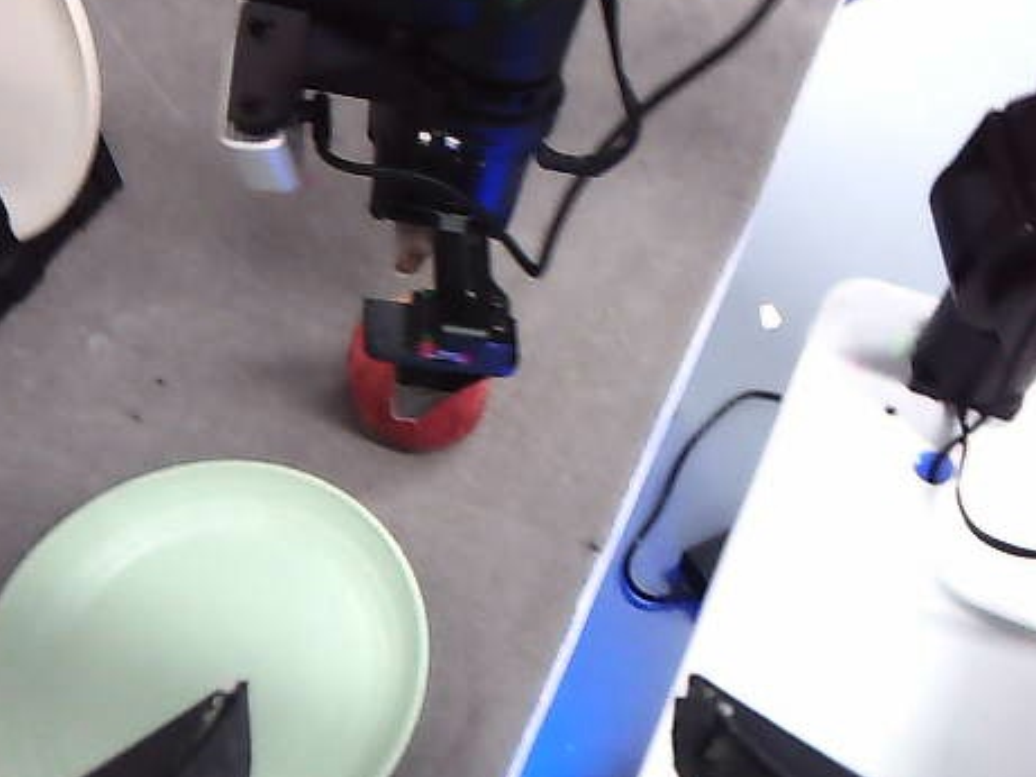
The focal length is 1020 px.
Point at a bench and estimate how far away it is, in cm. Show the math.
Location: (180, 349)
Edges: (13, 315), (591, 563)
Span in the image = √((591 - 13)² + (563 - 315)²) = 629 px
Physical span ≈ 34.6 cm
Depth = focal length · physical span / span in the image = 1020 · 34.6 / 629 = 56.1 cm
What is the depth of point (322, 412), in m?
0.538
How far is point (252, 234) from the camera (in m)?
0.592
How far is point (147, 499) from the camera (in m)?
0.499
